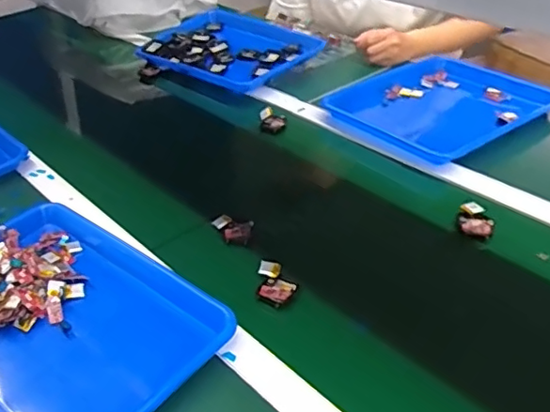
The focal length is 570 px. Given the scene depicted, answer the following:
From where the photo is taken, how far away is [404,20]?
123.1cm

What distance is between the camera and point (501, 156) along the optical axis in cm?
98.7

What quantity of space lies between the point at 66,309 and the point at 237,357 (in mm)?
192

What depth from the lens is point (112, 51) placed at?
4.178 feet

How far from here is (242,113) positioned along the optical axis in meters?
1.01

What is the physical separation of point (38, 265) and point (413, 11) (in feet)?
3.04

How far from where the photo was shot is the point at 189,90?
3.571ft

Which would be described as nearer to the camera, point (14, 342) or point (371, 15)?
point (14, 342)

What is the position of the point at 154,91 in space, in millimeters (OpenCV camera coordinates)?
(-304, -290, 1406)

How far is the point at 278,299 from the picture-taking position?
2.050 feet

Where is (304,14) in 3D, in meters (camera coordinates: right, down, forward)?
(0.062, -0.438, 1.325)

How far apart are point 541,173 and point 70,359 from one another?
76.3cm

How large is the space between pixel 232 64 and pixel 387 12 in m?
0.36

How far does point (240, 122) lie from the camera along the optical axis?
3.272 feet

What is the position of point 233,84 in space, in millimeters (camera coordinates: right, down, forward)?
(-78, -222, 1042)

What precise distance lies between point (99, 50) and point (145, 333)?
0.87 metres

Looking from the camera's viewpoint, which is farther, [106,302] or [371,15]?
[371,15]

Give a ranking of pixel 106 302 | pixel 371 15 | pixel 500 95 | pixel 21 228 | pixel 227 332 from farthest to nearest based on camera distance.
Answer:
pixel 371 15, pixel 500 95, pixel 21 228, pixel 106 302, pixel 227 332

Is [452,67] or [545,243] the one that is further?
[452,67]

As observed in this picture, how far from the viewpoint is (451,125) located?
101.7 centimetres

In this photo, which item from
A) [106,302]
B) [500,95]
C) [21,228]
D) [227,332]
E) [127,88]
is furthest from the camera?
[127,88]

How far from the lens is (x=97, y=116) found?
1.59m

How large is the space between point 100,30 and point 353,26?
55.2cm
